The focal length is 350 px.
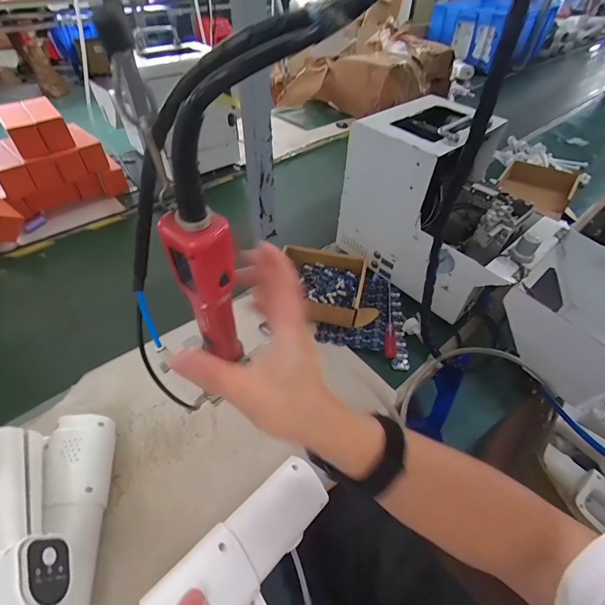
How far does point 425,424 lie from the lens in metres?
1.250

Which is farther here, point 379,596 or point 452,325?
point 452,325

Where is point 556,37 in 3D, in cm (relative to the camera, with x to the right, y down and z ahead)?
(111.2, -116.2, 152.2)

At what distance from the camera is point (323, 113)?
4.440ft

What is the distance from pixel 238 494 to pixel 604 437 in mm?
753

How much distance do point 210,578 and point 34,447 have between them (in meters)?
0.241

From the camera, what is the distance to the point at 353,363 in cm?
57.1

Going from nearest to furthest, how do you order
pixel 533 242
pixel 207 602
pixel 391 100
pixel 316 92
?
pixel 207 602 < pixel 533 242 < pixel 391 100 < pixel 316 92

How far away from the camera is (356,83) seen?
114.4 centimetres

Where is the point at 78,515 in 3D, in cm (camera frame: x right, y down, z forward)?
(-24.4, 23.1, 37.7)

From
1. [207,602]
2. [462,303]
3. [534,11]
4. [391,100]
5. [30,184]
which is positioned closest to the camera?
[207,602]

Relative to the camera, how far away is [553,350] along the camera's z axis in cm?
50.5

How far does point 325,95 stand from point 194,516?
1.348 m

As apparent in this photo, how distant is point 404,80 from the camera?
111.8cm

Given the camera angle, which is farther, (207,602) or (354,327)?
(354,327)

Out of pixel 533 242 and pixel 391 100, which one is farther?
pixel 391 100

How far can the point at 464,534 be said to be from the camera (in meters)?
0.284

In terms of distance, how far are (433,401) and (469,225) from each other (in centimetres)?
79.7

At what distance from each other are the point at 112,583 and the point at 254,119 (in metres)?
0.572

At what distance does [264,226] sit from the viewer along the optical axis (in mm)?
574

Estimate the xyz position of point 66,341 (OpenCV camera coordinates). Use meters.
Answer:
(-0.490, 0.080, 0.720)

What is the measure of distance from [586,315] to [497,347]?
217 mm

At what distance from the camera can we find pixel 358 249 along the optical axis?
0.716m
